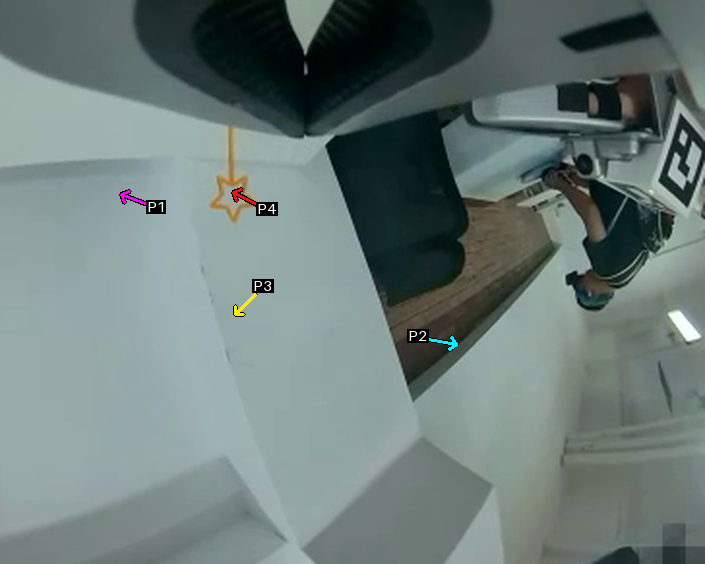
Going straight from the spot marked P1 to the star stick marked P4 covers 27.0 centimeters.
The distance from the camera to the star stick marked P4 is 49.6 centimeters.
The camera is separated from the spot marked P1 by 48.9 centimeters.
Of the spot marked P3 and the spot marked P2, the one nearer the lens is the spot marked P3.
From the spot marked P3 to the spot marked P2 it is 106.8 centimeters.
